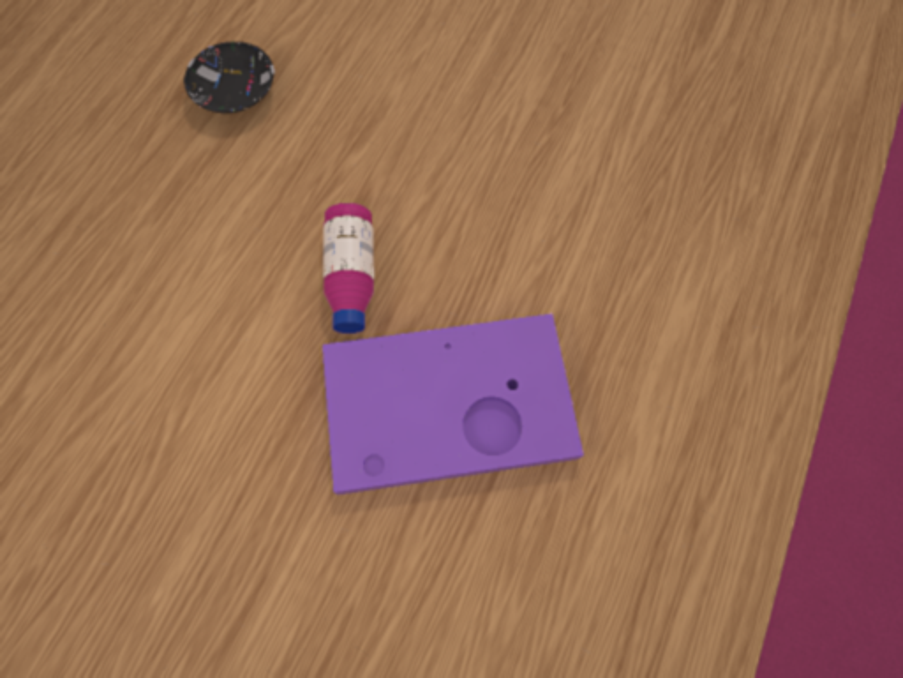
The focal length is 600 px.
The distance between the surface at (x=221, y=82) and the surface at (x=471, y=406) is 46.4cm.
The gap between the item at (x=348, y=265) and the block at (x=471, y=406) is 1.1cm.
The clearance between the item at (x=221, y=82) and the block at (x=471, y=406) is 28.4cm.
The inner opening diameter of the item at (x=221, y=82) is 9.2cm.
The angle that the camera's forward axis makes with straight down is 20°.
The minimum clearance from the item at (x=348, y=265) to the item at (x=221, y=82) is 16.3cm.
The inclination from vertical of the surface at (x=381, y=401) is 90°.
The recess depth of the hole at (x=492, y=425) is 1.1cm.
